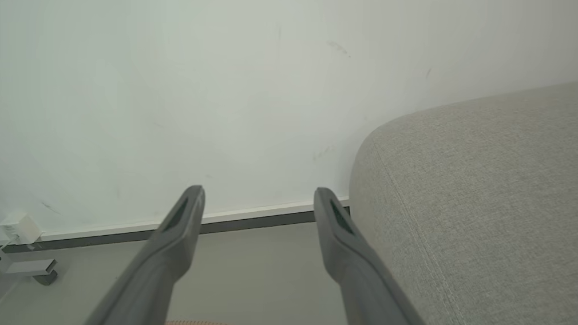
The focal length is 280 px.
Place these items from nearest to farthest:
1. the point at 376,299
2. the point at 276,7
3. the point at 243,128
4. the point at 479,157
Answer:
the point at 376,299, the point at 479,157, the point at 276,7, the point at 243,128

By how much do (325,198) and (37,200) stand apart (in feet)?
3.389

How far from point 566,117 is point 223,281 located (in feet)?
2.207

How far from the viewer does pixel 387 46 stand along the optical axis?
0.543 meters

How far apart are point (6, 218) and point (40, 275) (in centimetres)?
28.5

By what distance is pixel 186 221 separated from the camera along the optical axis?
8.4 centimetres

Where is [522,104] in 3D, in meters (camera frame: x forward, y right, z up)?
(0.378, 0.300, 0.075)

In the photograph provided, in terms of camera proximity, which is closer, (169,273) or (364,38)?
(169,273)

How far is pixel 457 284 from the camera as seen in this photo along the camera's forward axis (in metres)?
0.226

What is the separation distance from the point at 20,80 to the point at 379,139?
2.565 feet

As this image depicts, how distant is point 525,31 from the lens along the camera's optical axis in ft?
1.718

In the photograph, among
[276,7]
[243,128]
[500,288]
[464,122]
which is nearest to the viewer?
[500,288]

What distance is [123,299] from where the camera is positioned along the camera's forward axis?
0.058 m

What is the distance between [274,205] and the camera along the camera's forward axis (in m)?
0.752

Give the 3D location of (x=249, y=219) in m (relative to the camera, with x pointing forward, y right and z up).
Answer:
(0.779, -0.117, -0.163)

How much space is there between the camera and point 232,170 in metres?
0.695

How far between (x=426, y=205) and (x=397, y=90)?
35.1 cm

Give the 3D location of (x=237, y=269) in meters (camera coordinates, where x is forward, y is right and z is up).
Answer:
(0.682, -0.132, -0.273)

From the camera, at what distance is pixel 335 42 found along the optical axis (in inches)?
21.23

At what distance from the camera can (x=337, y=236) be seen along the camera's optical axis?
0.082 m

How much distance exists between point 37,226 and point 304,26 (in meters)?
1.022

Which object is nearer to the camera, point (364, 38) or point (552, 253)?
point (552, 253)
